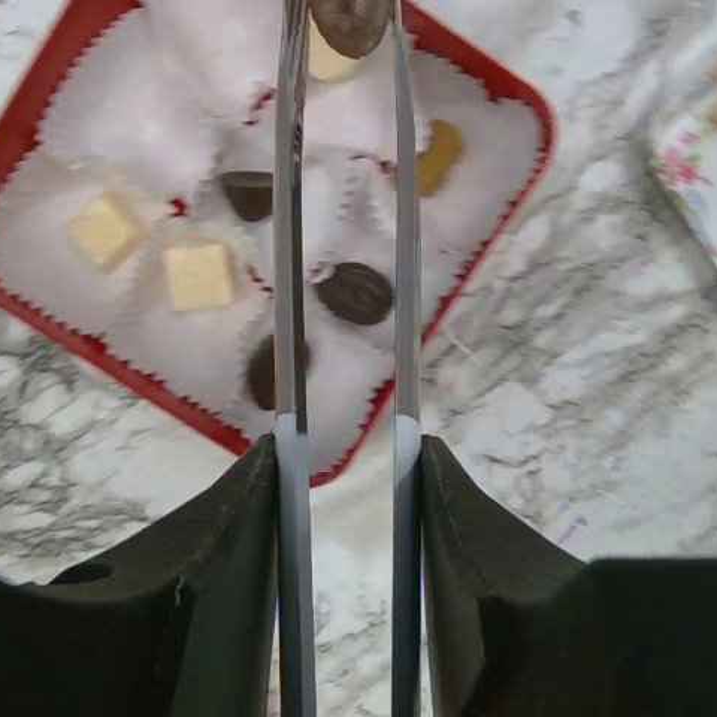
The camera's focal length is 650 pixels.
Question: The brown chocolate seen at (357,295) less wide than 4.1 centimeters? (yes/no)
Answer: yes

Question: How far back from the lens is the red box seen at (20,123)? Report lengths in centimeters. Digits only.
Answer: 25.4

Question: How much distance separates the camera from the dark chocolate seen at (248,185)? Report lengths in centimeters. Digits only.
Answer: 28.2

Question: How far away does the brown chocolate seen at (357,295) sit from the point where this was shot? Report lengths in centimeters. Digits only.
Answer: 28.7

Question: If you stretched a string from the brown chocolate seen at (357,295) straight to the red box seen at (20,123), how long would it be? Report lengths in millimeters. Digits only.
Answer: 151

